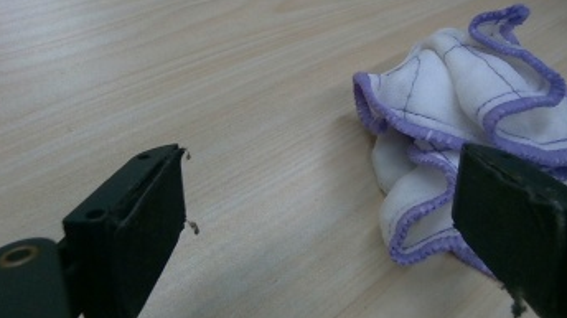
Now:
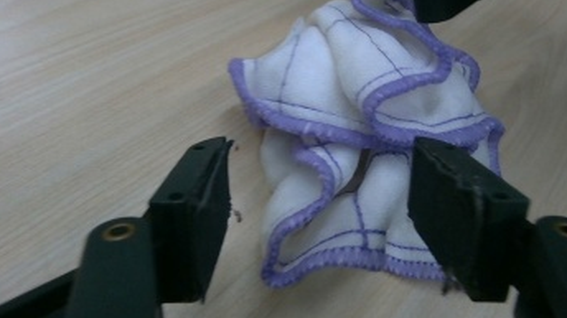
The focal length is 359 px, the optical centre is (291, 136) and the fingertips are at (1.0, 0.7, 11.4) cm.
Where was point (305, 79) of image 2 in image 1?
[427, 94]
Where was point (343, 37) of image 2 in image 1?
[461, 60]
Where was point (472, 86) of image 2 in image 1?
out of view
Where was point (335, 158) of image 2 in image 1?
[453, 162]
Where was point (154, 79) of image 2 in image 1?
[279, 85]
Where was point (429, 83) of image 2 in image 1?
[544, 105]
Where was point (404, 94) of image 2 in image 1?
[520, 113]
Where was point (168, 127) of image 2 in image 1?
[292, 126]
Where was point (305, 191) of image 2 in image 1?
[425, 188]
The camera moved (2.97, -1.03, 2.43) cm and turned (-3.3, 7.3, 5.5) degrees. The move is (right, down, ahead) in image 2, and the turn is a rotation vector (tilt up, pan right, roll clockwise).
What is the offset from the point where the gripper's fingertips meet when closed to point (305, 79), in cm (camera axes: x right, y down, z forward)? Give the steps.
Match in image 1: (427, 94)
Lens distortion: small
With the camera's turn undone = (427, 94) rotated by (3.3, -7.3, -5.5) degrees = (372, 65)
Parallax in x = 372 - 305 = 67 px
Pixels from centre = 372 - 291 = 81 px
Depth = (focal length * move right - pixels from centre * move ahead) / parallax = (359 * 2.97 - 81 * 2.43) / 67 = (1066.23 - 196.83) / 67 = 869.4 / 67 = 13.0 cm
Right of the camera = (x - centre x) * depth / focal length = (305 - 291) * 13.0 / 359 = 0.5 cm
Down from the camera = (y - centre y) * depth / focal length = (79 - 136) * 13.0 / 359 = -2.1 cm
From the fingertips = (right, down, depth) - fingertips = (0.5, -2.1, 13.0) - (1.0, 0.7, 11.4) = (-0.5, -2.8, 1.6) cm
If I closed now, would that point be between the fingertips? no
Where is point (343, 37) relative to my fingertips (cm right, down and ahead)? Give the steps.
Match in image 1: (461, 60)
Lens distortion: small
With the camera's turn undone = (461, 60) rotated by (3.3, -7.3, -5.5) degrees = (401, 29)
Parallax in x = 401 - 343 = 58 px
Pixels from centre = 401 - 291 = 110 px
Depth = (focal length * move right - pixels from centre * move ahead) / parallax = (359 * 2.97 - 110 * 2.43) / 58 = (1066.23 - 267.3) / 58 = 798.93 / 58 = 13.8 cm
Right of the camera = (x - centre x) * depth / focal length = (343 - 291) * 13.8 / 359 = 2.0 cm
Down from the camera = (y - centre y) * depth / focal length = (37 - 136) * 13.8 / 359 = -3.8 cm
From the fingertips = (right, down, depth) - fingertips = (2.0, -3.8, 13.8) - (1.0, 0.7, 11.4) = (1.0, -4.5, 2.4) cm
If I closed now, would that point be between the fingertips? no
